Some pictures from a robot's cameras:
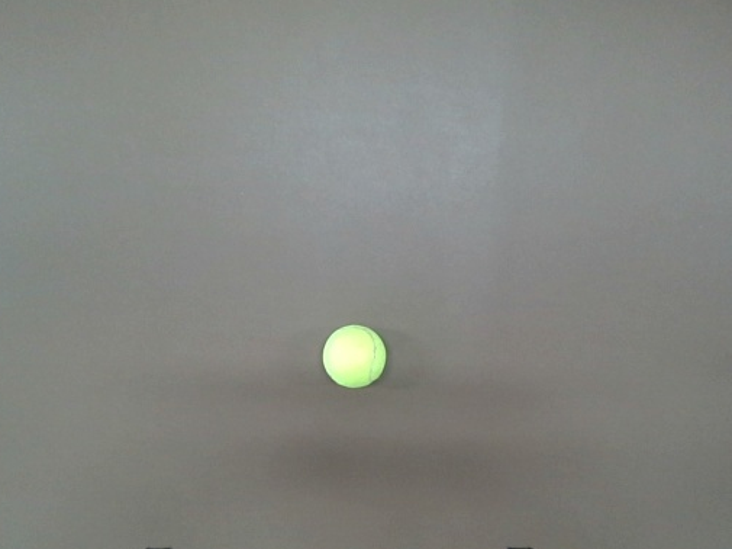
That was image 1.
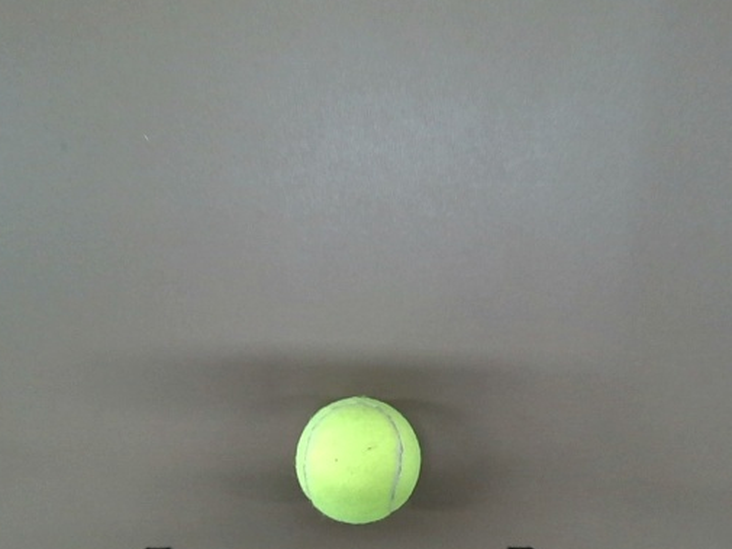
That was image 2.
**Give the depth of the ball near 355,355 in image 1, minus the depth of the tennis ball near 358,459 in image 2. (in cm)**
29.5 centimetres

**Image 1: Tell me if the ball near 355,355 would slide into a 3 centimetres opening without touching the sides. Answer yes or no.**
no

